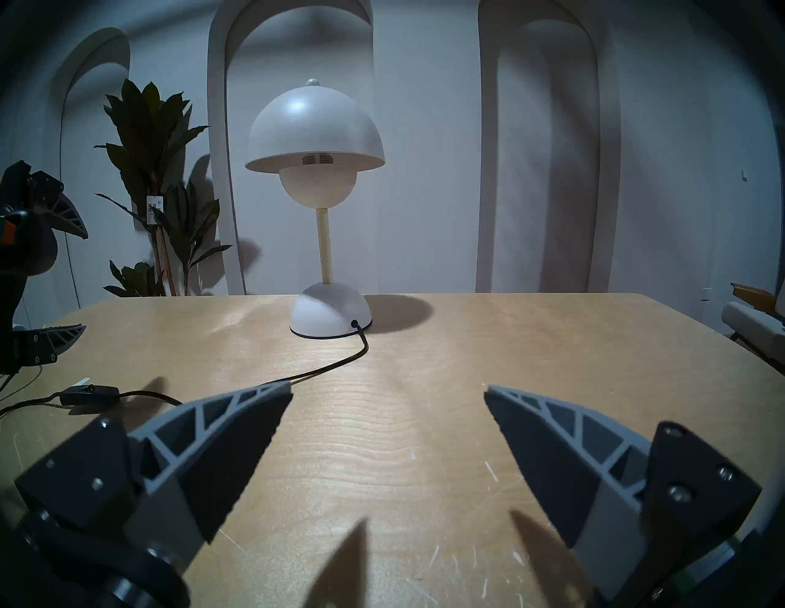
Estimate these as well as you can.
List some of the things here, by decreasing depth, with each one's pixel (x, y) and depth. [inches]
- green potted plant: [186, 224], 51.9 in
- green potted plant: [140, 280], 47.3 in
- green potted plant: [146, 125], 40.4 in
- white mushroom table lamp: [317, 139], 11.5 in

